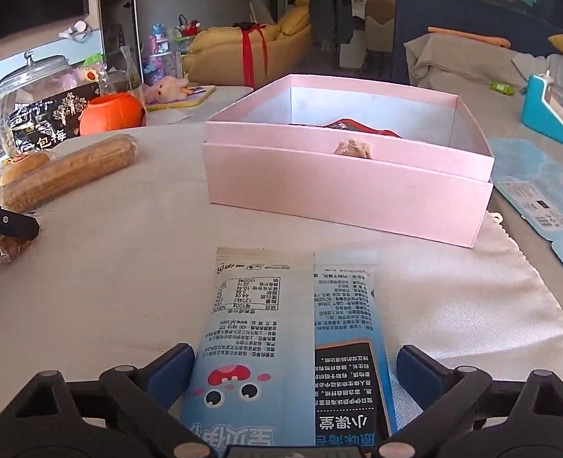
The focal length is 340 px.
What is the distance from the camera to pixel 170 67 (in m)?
2.99

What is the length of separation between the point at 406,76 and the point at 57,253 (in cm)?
184.6

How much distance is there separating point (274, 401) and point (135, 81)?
36.36 inches

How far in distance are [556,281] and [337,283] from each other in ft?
1.03

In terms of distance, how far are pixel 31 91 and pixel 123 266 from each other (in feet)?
2.59

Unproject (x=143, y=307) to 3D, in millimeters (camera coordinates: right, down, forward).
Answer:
(-78, 42, 181)

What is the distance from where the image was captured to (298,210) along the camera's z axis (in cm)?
24.4

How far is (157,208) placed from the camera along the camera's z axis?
26.8cm

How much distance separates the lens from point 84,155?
31.1cm

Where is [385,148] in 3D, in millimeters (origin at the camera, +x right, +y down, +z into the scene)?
(62, -50, 201)

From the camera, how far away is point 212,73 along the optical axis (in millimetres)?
1723

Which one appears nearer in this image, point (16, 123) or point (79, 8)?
point (16, 123)

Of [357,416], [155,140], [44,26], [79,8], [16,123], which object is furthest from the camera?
[79,8]

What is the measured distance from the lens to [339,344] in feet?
0.46

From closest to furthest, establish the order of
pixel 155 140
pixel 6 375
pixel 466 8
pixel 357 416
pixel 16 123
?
pixel 357 416, pixel 6 375, pixel 155 140, pixel 16 123, pixel 466 8

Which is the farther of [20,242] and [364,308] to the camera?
[20,242]

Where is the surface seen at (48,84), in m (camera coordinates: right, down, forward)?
(-0.581, -0.379, 0.676)

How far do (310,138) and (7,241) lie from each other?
0.24m

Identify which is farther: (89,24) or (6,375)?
(89,24)

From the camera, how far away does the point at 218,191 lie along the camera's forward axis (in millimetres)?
260

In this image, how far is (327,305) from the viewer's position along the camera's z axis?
15.8 cm

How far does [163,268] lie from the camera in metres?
0.21

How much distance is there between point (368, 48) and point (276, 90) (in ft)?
9.80
